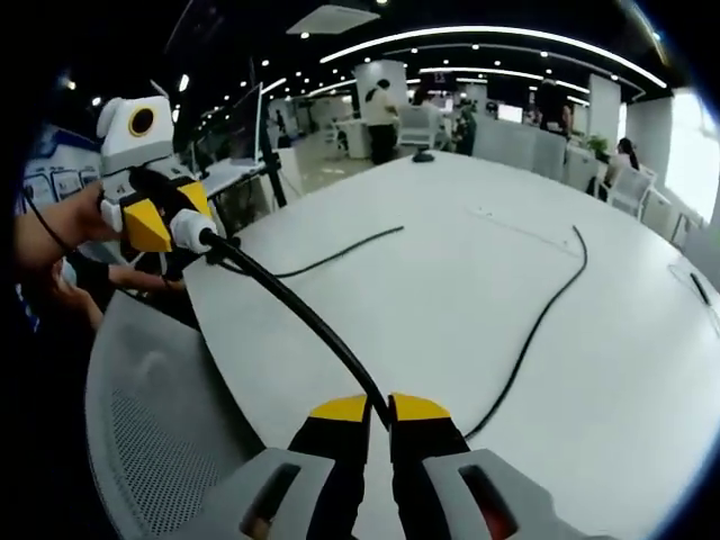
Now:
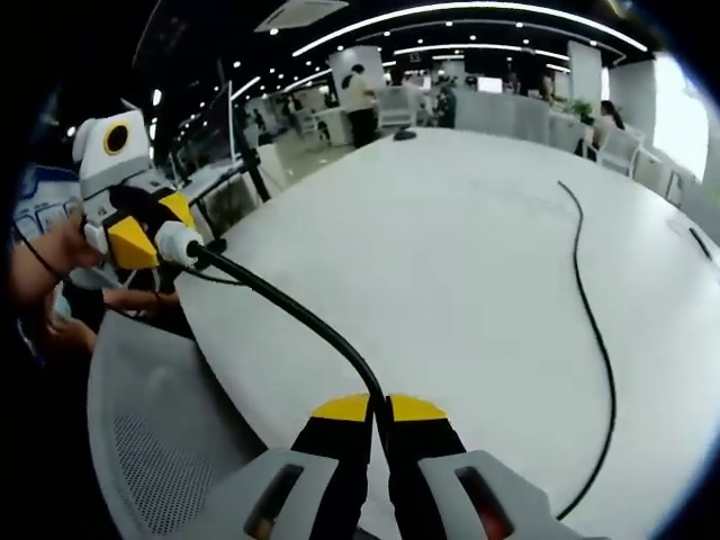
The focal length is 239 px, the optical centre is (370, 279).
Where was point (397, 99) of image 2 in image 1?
[418, 118]
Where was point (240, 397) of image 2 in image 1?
[242, 393]
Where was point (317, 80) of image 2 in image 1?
[341, 89]
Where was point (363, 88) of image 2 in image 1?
[386, 103]
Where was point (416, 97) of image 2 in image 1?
[437, 118]
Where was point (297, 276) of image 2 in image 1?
[309, 284]
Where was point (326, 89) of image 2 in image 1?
[349, 99]
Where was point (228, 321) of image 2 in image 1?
[236, 318]
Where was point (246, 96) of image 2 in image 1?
[270, 96]
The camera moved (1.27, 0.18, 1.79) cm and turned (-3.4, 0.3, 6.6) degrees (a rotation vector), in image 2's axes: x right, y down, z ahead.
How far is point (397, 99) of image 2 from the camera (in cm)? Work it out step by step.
Same point in image 1: (418, 118)
Lens distortion: too large to triangulate
Depth ~ 227.3 cm
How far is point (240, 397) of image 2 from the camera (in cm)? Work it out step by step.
Same point in image 1: (242, 393)
Lens distortion: too large to triangulate
Depth ~ 22.7 cm
